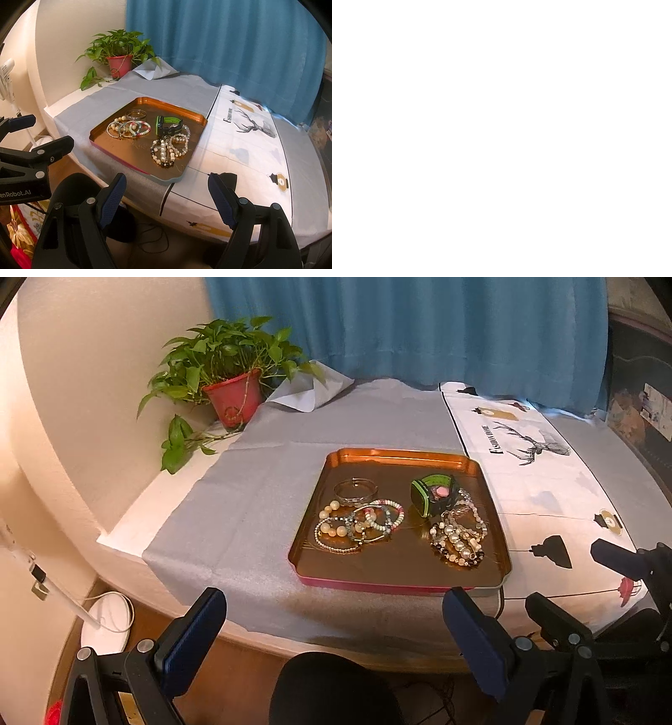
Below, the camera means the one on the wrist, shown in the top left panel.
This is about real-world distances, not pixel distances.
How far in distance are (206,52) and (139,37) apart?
1.357 ft

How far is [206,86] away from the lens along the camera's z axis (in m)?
0.632

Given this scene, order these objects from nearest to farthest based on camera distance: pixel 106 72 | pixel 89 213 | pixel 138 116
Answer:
pixel 89 213 → pixel 138 116 → pixel 106 72

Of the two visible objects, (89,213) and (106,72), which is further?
(106,72)

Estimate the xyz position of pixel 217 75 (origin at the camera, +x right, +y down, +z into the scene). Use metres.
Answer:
(0.277, -0.347, 0.587)

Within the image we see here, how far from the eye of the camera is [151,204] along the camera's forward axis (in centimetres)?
25.2

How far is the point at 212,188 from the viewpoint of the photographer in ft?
0.324

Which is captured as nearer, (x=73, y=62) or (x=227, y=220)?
(x=227, y=220)

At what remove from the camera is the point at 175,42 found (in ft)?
1.900

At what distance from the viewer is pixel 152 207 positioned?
0.864ft

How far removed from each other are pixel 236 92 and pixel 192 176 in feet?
2.079

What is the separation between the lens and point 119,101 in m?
0.433

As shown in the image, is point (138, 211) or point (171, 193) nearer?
point (171, 193)

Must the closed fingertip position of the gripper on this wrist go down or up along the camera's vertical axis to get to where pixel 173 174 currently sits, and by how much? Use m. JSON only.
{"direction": "down", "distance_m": 0.029}

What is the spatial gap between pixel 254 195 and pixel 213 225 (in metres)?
0.104

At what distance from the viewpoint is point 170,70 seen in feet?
2.069

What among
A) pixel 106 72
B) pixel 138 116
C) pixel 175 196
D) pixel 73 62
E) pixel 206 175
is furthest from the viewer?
pixel 106 72

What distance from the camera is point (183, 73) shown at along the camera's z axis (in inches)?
28.44

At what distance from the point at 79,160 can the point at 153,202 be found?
1.033 feet

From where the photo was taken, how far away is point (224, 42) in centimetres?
44.7

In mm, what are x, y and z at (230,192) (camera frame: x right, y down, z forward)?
(46, 38, 79)

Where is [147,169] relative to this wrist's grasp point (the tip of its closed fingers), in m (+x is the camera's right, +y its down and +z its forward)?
(-0.039, 0.020, 0.112)

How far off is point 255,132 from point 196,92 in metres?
0.311

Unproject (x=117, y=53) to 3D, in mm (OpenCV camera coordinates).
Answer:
(-252, -450, 517)

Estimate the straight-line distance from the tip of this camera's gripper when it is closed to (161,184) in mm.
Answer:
98

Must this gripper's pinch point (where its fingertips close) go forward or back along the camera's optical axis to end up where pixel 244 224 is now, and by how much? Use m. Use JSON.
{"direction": "back", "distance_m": 0.079}

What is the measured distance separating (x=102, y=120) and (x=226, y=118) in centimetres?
40.7
